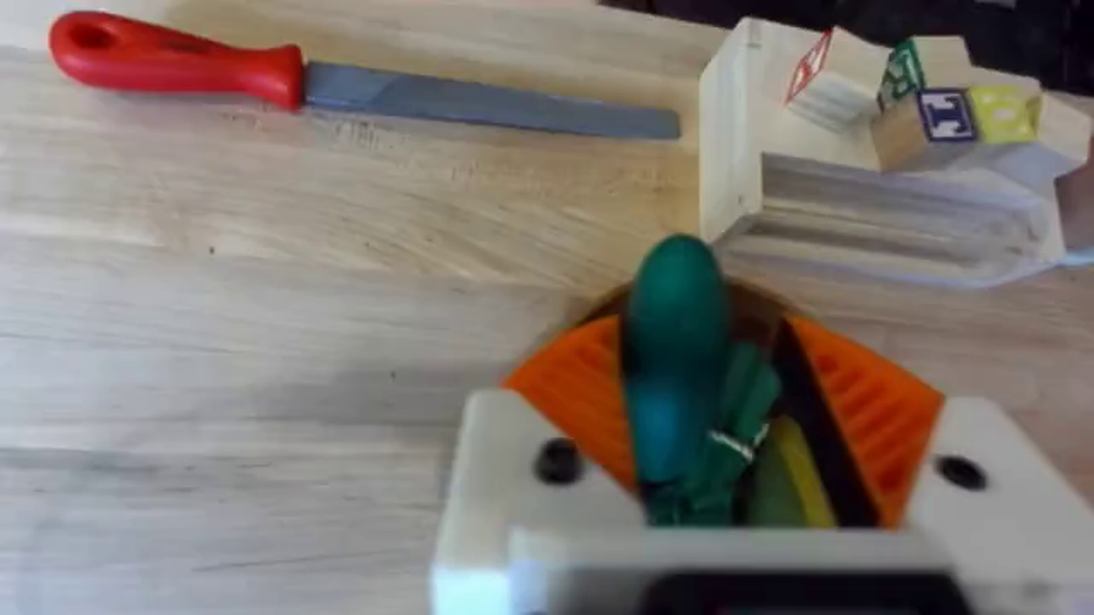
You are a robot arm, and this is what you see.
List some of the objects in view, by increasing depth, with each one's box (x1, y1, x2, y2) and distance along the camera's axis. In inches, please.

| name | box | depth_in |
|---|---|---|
| metal file red handle | [50, 12, 304, 109] | 10.9 |
| wooden letter block | [786, 27, 885, 130] | 11.4 |
| wooden letter block | [872, 89, 979, 171] | 11.5 |
| wooden letter block | [877, 36, 974, 109] | 11.8 |
| wooden letter block | [968, 85, 1036, 144] | 11.9 |
| wooden box | [701, 19, 1065, 287] | 12.5 |

